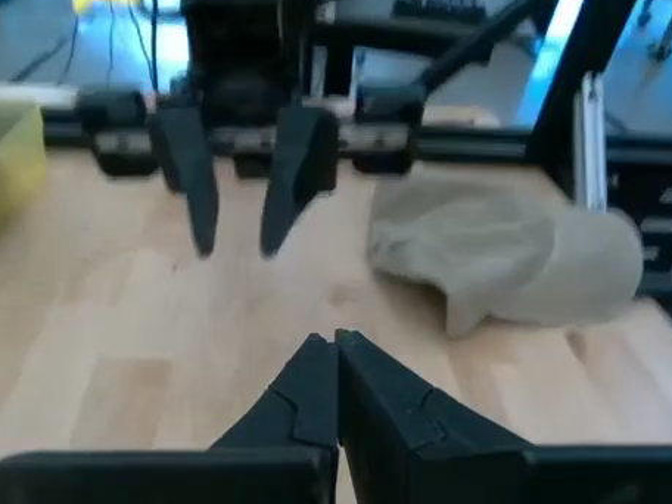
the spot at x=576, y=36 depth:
49.6 cm
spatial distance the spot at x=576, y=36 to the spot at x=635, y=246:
22.9 cm
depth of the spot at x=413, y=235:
39.0 cm
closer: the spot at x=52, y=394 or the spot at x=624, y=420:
The spot at x=52, y=394
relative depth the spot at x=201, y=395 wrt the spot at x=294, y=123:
5.5 cm
